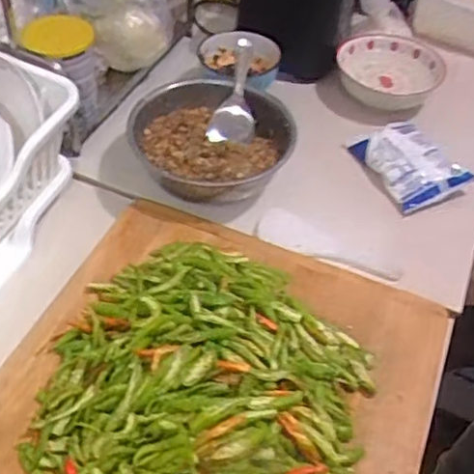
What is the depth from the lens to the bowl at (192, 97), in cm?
88.9
